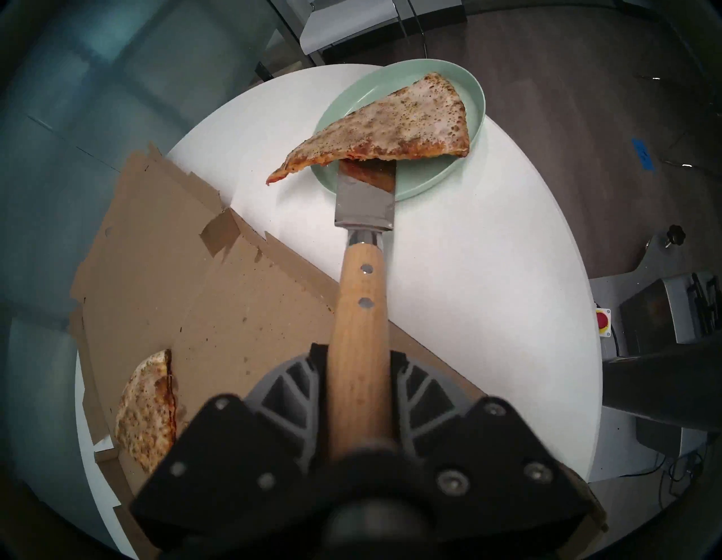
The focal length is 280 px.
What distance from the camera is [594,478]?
542 mm

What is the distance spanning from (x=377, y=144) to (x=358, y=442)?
218mm

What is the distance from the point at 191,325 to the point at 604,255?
1088 millimetres

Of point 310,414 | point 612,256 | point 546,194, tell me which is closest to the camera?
point 310,414

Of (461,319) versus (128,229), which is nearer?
(461,319)

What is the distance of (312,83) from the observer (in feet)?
1.25

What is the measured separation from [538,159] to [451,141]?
99.8 cm

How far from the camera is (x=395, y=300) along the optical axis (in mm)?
224

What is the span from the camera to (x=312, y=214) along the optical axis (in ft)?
0.97

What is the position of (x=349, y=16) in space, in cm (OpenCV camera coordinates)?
(-4.1, -114.7, 102.3)

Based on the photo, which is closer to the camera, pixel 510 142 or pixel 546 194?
pixel 546 194

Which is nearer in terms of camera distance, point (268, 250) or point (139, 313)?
point (268, 250)

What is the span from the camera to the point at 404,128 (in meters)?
0.23

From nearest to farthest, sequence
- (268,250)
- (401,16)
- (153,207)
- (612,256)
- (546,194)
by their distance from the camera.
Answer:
(546,194) → (268,250) → (153,207) → (612,256) → (401,16)

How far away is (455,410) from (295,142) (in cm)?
36.6

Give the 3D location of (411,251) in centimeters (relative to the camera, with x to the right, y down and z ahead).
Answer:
(4.5, -2.3, 23.2)

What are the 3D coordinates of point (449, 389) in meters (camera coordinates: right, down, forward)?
(0.029, 0.036, 0.087)

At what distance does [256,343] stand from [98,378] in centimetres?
42.2

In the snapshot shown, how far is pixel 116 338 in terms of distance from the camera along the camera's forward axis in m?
0.41

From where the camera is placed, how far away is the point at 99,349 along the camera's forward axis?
438mm

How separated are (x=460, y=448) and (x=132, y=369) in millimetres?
485

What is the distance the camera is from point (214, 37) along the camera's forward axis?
950 millimetres

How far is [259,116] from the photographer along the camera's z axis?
0.41 metres
